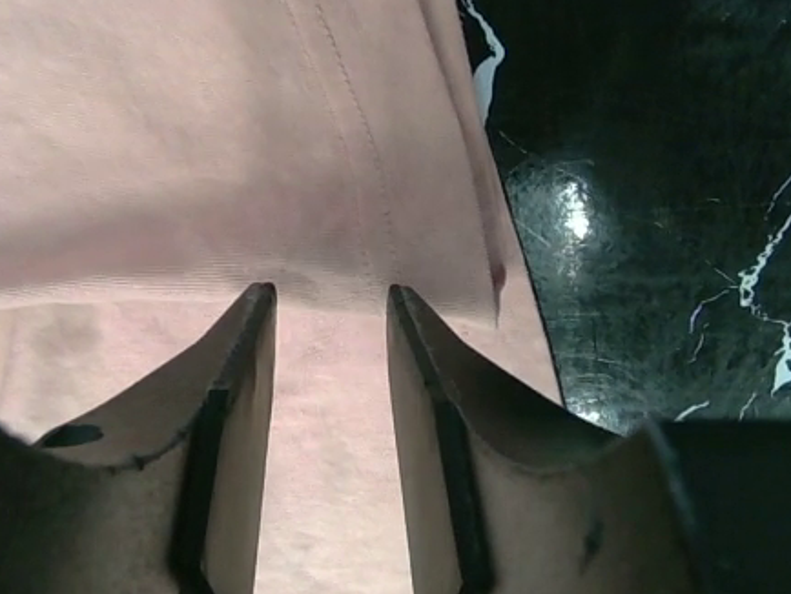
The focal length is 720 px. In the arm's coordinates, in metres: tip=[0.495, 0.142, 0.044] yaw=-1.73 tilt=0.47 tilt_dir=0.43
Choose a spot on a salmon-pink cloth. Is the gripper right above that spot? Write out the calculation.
Salmon-pink cloth: pixel (104, 44)
Going straight down, the gripper lands at: (354, 250)
Gap right in the image ≈ -0.059 m
Gap up in the image ≈ 0.045 m
Image right, in the arm's axes = (cos(yaw), sin(yaw)) = (cos(-1.73), sin(-1.73)) = (-0.159, -0.987)
Image up, in the arm's axes = (-sin(yaw), cos(yaw)) = (0.987, -0.159)
Move = gap right · image right + gap up · image up = -0.059 · (-0.159, -0.987) + 0.045 · (0.987, -0.159) = (0.054, 0.051) m
New position = tip + move = (0.495, 0.142) + (0.054, 0.051) = (0.549, 0.193) m
Length of the move = √(0.054² + 0.051²) = 0.074 m
Lined up (within 0.02 m)? 0.074 ≥ 0.02, so no
